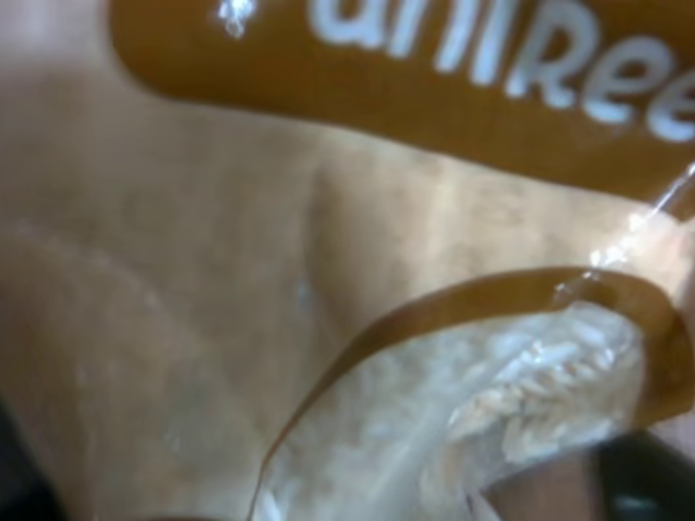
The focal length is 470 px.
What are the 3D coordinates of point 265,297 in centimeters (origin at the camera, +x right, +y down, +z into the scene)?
(-0.9, 0.4, 5.1)

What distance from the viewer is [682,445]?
0.344ft

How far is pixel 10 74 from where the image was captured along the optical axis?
0.139ft

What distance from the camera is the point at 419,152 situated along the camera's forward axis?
4.8 cm

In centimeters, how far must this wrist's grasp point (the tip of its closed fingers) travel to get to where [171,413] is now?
5.3

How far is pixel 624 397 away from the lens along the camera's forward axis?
2.26 inches

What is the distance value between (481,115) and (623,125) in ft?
0.049

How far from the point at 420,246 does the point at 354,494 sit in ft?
0.114

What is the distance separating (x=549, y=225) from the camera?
4.8cm

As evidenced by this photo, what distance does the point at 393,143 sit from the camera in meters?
0.048

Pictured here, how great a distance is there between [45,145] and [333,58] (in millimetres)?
27

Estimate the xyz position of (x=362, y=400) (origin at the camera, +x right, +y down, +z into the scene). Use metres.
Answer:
(0.002, 0.016, 0.054)

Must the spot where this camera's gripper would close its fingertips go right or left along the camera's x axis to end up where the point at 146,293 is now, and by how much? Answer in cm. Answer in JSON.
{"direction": "left", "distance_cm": 2.8}

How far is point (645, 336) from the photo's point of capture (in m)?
0.054

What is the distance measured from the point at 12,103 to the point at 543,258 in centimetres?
5.2

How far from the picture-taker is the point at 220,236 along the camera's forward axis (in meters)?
0.048

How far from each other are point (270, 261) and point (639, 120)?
0.041 m

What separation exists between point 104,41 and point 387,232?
3.0cm

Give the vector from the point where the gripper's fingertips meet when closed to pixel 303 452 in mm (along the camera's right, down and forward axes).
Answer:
(-13, -11, -37)

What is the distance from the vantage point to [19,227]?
45 mm

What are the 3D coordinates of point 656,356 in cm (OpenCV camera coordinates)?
(3.9, 1.2, 5.6)
